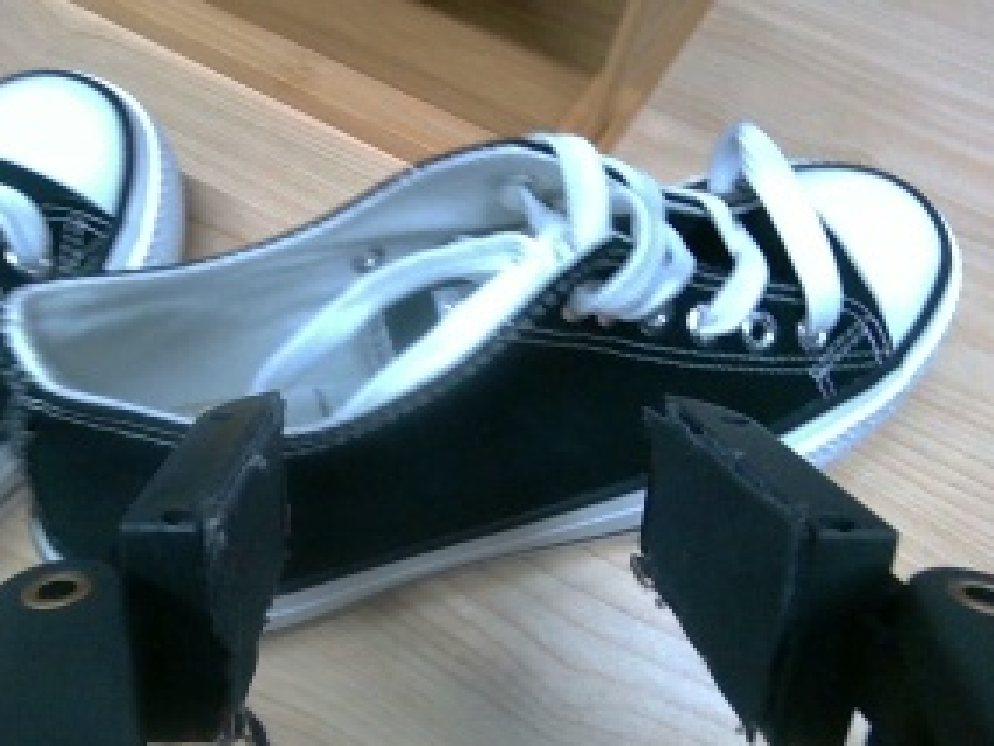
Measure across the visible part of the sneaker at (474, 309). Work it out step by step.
Physical size: about 8.6 cm
Endpoints: (434, 162), (538, 543)
Size in the image = sqrt((538 - 434)^2 + (543 - 162)^2) = 395 px
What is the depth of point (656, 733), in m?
0.175
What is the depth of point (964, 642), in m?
0.061
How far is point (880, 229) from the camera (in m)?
0.203
